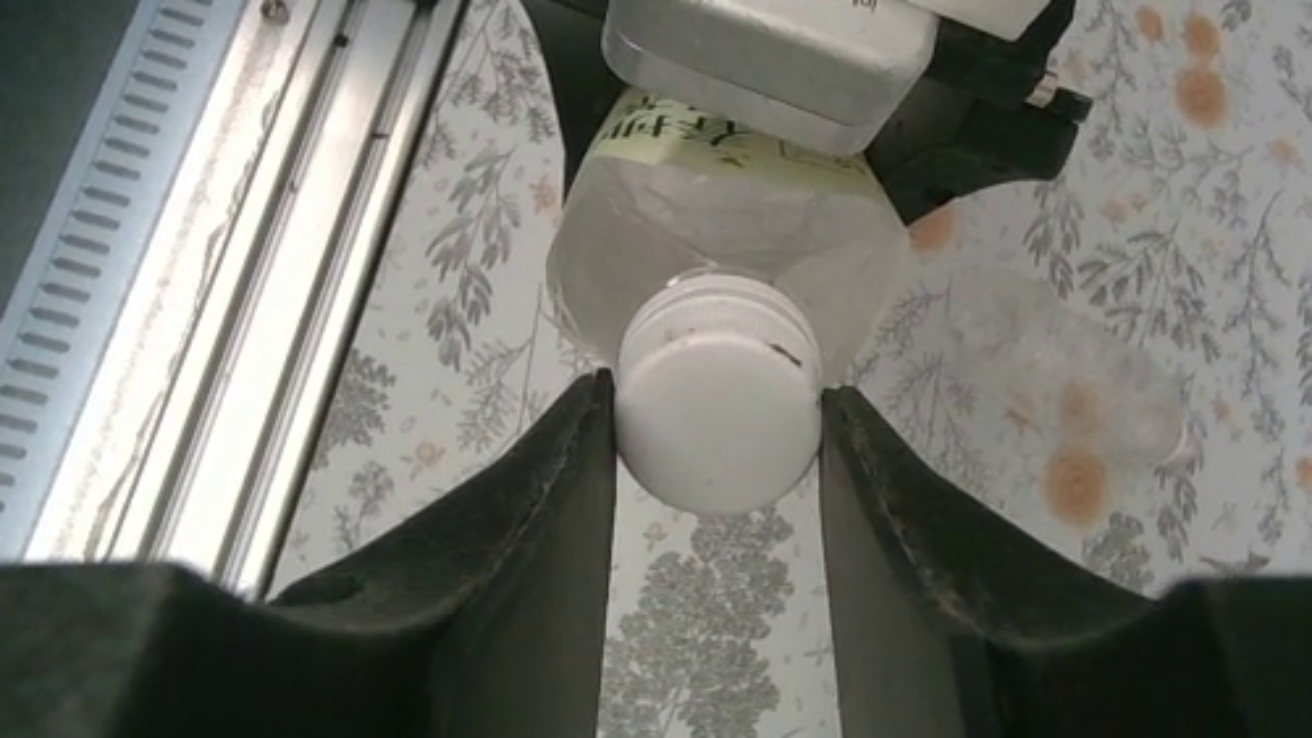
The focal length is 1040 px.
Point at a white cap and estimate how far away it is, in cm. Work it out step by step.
Pixel: (717, 390)
Edge pixels: (718, 274), (718, 513)
Apparent size = 513 - 274 = 239 px
Physical size: about 3.4 cm
Depth = focal length * physical size / apparent size = 1040 * 3.4 / 239 = 14.8 cm
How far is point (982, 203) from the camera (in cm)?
57.6
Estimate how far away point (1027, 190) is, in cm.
58.7
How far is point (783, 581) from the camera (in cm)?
50.0
